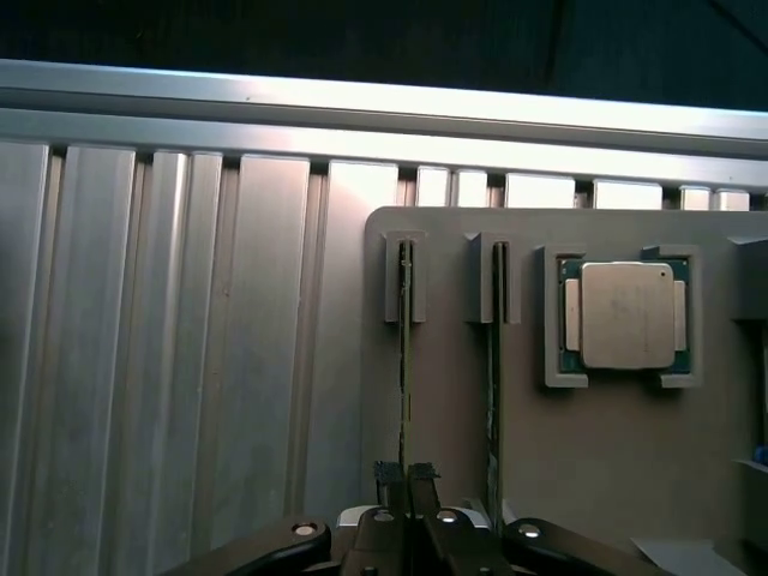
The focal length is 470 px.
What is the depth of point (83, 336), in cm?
20.8
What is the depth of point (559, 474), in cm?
19.9
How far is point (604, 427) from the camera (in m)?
0.200
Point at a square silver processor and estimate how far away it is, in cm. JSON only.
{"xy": [628, 297], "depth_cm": 18.8}
